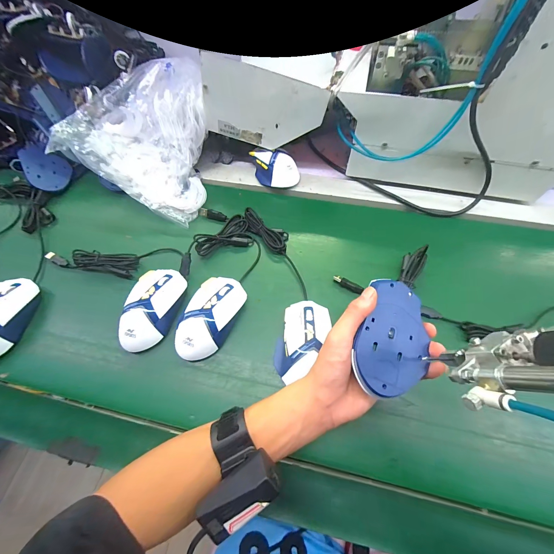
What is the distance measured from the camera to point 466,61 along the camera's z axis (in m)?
0.395

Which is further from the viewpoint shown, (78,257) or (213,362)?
(78,257)

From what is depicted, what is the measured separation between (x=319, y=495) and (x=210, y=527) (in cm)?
12.4

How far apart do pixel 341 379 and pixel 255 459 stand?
10.2cm

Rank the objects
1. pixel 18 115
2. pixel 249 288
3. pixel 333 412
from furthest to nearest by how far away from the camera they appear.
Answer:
pixel 18 115, pixel 249 288, pixel 333 412

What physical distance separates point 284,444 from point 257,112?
0.485 metres

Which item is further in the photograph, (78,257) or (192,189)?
(192,189)

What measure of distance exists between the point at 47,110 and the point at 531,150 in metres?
0.854

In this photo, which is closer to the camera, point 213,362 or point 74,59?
point 213,362

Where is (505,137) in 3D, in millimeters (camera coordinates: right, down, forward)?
(331, -202, 380)

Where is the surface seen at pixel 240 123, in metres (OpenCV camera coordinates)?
(-0.066, -0.275, 0.470)

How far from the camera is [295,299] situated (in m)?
0.390

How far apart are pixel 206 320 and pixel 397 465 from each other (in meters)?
0.274

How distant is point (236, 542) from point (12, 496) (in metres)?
1.193

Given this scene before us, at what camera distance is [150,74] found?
51.8 cm

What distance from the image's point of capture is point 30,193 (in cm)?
51.7

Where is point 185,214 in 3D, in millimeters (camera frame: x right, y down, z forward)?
(-166, -114, 476)

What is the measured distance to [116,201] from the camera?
0.551 metres

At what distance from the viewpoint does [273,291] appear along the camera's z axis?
1.319 ft

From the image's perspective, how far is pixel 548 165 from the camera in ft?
1.298

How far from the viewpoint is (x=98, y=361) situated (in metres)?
0.368

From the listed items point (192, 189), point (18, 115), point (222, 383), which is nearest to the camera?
point (222, 383)

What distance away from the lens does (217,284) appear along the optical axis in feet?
1.242
